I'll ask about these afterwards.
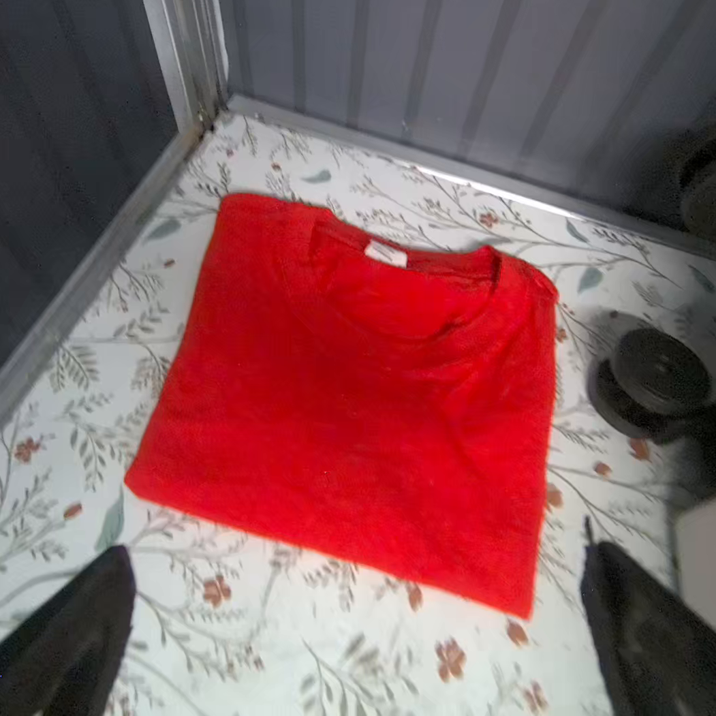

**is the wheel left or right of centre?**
right

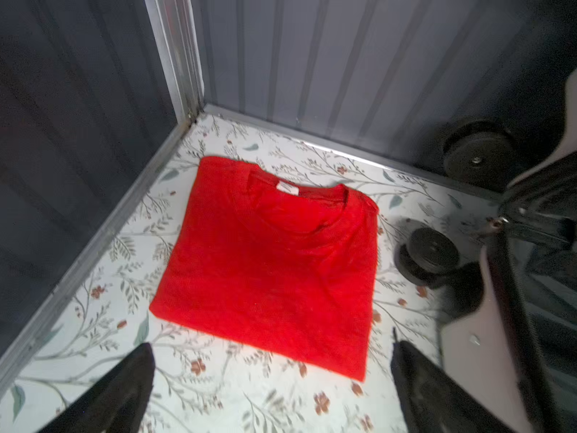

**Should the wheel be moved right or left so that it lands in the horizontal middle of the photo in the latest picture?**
left

